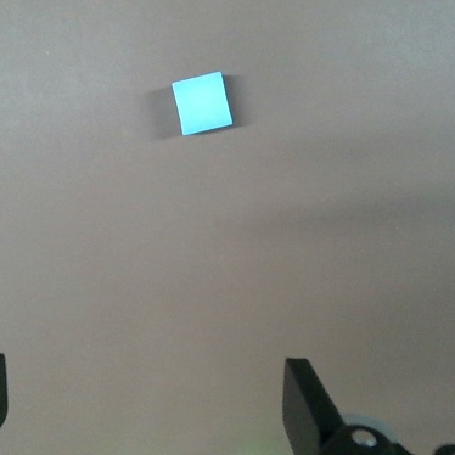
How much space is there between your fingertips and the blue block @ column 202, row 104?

42.2 cm

